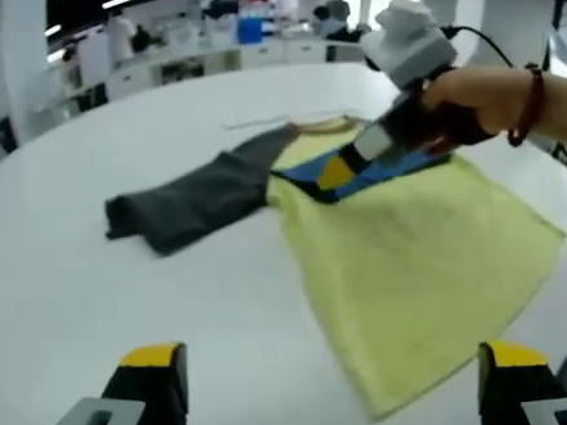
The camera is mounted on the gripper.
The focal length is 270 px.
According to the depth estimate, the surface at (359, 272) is 9 inches from the camera.
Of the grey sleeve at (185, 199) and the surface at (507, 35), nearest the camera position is the grey sleeve at (185, 199).
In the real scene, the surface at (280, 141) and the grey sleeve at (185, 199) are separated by 7 inches, point to point.
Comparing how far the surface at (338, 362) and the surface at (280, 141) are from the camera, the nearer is the surface at (338, 362).
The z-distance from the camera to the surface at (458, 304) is 7 inches.
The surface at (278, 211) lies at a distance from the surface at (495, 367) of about 10 inches.
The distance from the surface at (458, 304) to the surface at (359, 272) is 4 inches.
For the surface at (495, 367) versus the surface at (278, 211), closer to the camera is the surface at (495, 367).
